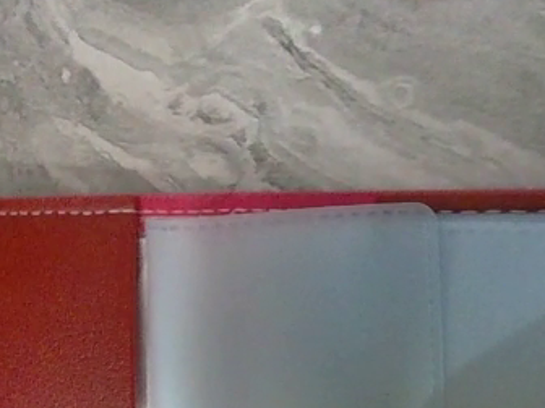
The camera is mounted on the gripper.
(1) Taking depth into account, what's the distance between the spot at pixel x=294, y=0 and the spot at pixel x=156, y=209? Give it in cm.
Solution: approx 4.1 cm
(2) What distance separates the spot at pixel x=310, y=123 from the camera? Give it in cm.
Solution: It's 10.3 cm away.
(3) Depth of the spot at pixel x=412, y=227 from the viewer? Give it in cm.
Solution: 8.9 cm or so.
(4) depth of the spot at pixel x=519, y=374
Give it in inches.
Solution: Around 3.3 in.
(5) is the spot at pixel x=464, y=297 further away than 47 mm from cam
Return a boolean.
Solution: true
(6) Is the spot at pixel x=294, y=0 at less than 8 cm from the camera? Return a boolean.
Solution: false
